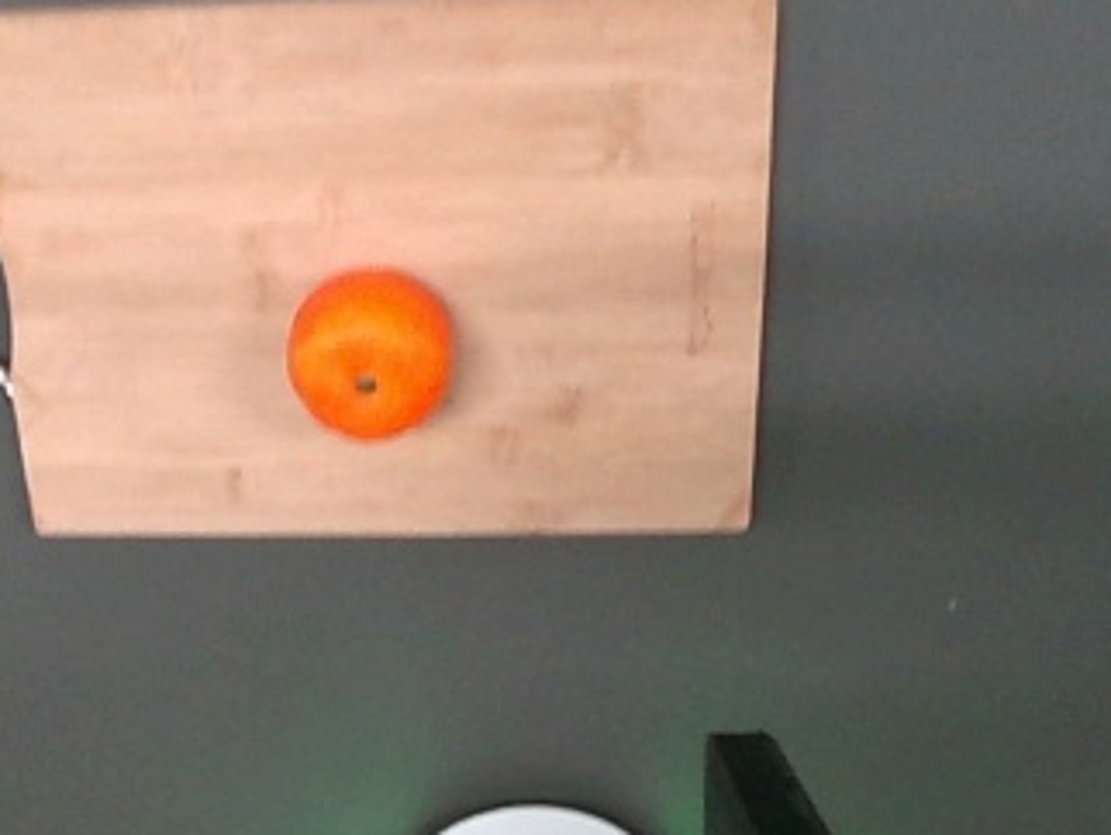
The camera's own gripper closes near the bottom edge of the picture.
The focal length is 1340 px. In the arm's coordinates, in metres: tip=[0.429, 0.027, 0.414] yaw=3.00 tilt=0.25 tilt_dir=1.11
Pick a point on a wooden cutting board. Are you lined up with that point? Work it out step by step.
Wooden cutting board: at (550, 156)
Going straight down, the gripper lands at: (453, 154)
Offset right in the picture ~ 0.040 m
Offset up in the picture ~ -0.001 m
Picture right, in the arm's axes = (cos(yaw), sin(yaw)) = (cos(3.00), sin(3.00)) = (-0.990, 0.141)
Picture up, in the arm's axes = (-sin(yaw), cos(yaw)) = (-0.141, -0.990)
Move = offset right * picture right + offset up * picture up = 0.040 * (-0.990, 0.141) + (-0.001) * (-0.141, -0.990) = (-0.039, 0.007) m
Goal = tip + move = (0.429, 0.027) + (-0.039, 0.007) = (0.390, 0.034) m
Distance to move = sqrt((-0.039)**2 + 0.007**2) = 0.040 m
Lined up (within 0.02 m)? 0.040 >= 0.02, so no
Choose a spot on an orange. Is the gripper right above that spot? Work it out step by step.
Orange: at (374, 336)
Going straight down, the gripper lands at: (453, 154)
Offset right in the picture ~ -0.030 m
Offset up in the picture ~ -0.061 m
Picture right, in the arm's axes = (cos(yaw), sin(yaw)) = (cos(3.00), sin(3.00)) = (-0.990, 0.141)
Picture up, in the arm's axes = (-sin(yaw), cos(yaw)) = (-0.141, -0.990)
Move = offset right * picture right + offset up * picture up = -0.030 * (-0.990, 0.141) + (-0.061) * (-0.141, -0.990) = (0.038, 0.056) m
Goal = tip + move = (0.429, 0.027) + (0.038, 0.056) = (0.467, 0.083) m
Distance to move = sqrt(0.038**2 + 0.056**2) = 0.068 m
Lined up (within 0.02 m)? 0.068 >= 0.02, so no
